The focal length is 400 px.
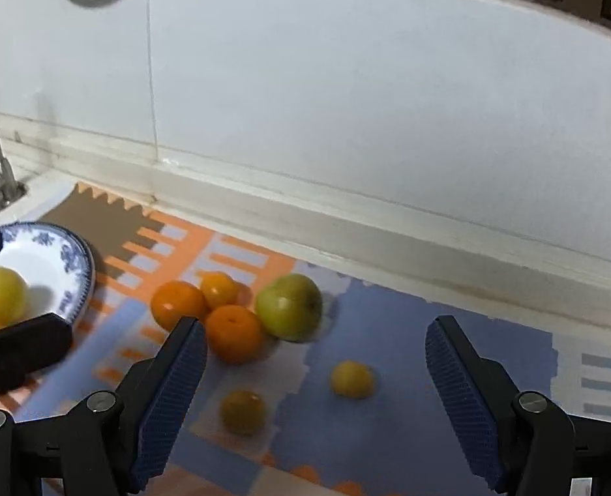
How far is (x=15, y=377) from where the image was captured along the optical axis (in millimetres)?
94

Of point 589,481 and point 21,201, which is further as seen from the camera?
point 21,201

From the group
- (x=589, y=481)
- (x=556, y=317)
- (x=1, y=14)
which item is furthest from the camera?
(x=1, y=14)

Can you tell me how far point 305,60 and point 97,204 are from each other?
281 mm

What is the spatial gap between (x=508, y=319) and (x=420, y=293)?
0.08 m

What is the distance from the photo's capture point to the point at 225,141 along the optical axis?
37.4 cm

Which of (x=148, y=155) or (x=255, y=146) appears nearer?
(x=255, y=146)

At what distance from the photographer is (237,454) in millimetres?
220

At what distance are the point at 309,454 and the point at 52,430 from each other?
0.608ft

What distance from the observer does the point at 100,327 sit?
28.6 cm

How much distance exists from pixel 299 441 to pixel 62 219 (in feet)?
1.13

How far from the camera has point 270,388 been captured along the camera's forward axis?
0.26m

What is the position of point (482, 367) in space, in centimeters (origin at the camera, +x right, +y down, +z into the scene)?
(4.4, 3.1, 9.1)

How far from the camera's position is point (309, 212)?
0.36 metres

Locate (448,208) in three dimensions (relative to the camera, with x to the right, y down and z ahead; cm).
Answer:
(12.2, -3.2, 32.7)

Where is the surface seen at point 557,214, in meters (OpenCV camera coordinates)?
(0.211, -0.024, 0.289)

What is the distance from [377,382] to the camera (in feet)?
0.88

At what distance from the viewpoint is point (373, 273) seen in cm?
36.3

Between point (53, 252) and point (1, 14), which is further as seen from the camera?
point (1, 14)

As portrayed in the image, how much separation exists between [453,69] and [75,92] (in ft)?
1.41

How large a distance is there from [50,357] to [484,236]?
1.063 feet

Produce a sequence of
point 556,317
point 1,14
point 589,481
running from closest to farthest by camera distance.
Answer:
point 589,481 < point 556,317 < point 1,14

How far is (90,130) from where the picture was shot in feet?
1.44
